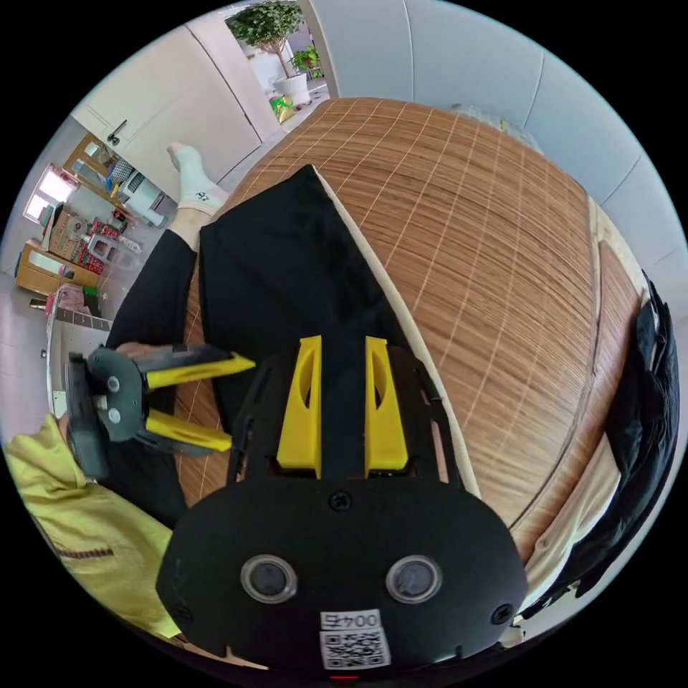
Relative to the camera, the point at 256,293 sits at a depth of twenty-six centimetres.
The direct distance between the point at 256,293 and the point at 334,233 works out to fourteen centimetres.
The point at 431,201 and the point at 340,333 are twenty-four centimetres apart.
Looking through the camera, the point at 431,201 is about twenty-three centimetres away.
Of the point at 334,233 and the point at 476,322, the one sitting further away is the point at 334,233.
